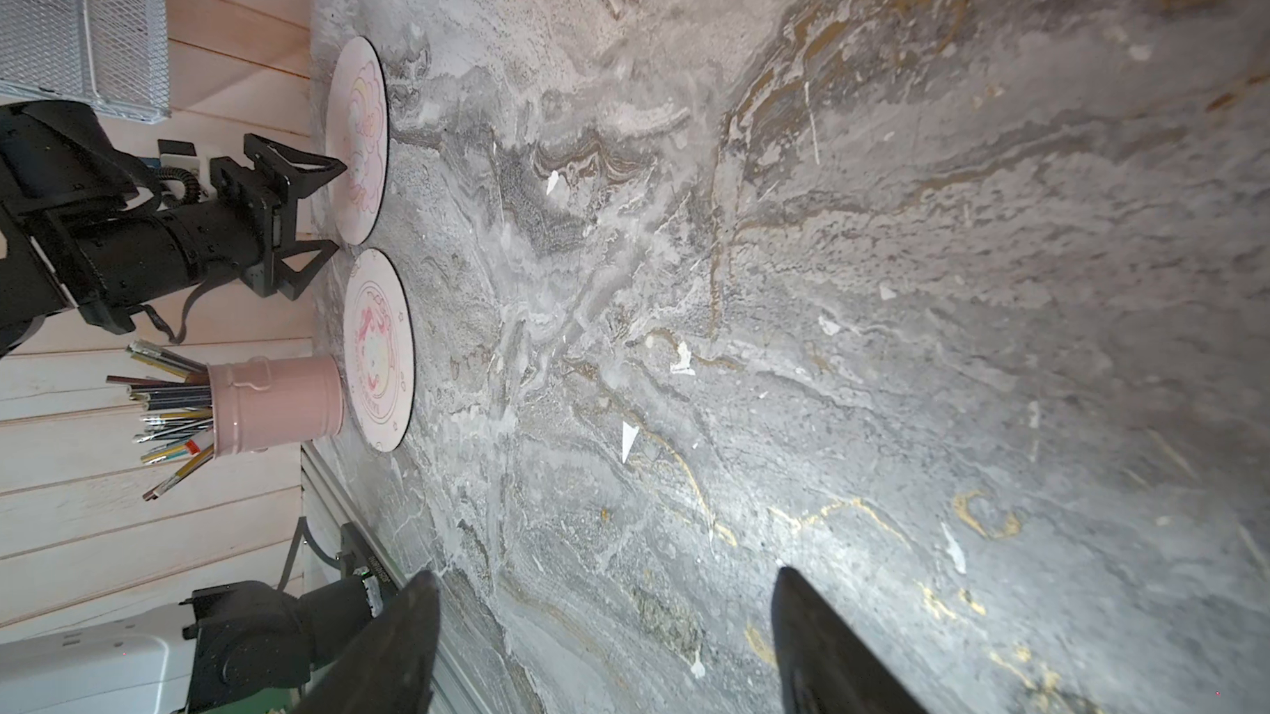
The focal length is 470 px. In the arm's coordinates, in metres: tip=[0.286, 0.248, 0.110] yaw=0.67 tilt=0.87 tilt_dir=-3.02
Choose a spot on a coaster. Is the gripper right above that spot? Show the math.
Coaster: at (378, 331)
Going straight down, the gripper lands at: (813, 475)
Offset right in the picture ≈ -0.410 m
Offset up in the picture ≈ 0.030 m
Picture right, in the arm's axes = (cos(yaw), sin(yaw)) = (cos(0.67), sin(0.67)) = (0.784, 0.621)
Picture up, in the arm's axes = (-sin(yaw), cos(yaw)) = (-0.621, 0.784)
Move = offset right · picture right + offset up · picture up = -0.410 · (0.784, 0.621) + 0.030 · (-0.621, 0.784) = (-0.340, -0.231) m
Goal = tip + move = (0.286, 0.248) + (-0.340, -0.231) = (-0.054, 0.017) m
Distance to move = √((-0.340)² + (-0.231)²) = 0.411 m
Lined up (within 0.02 m)? 0.411 ≥ 0.02, so no
